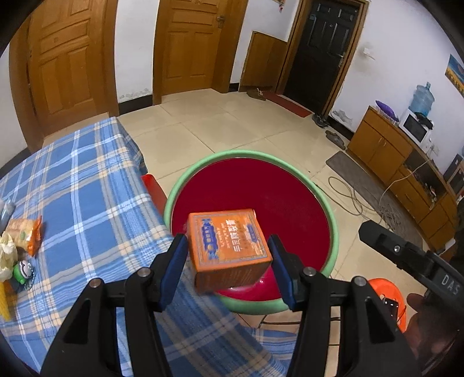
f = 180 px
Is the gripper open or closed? It is partly open, with an orange, block-like object between its fingers.
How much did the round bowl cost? Can't tell from the photo.
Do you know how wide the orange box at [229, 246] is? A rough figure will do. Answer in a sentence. Side to side, the width of the orange box at [229, 246] is about 0.05 m.
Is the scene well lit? Yes, the scene is bright enough to see clearly.
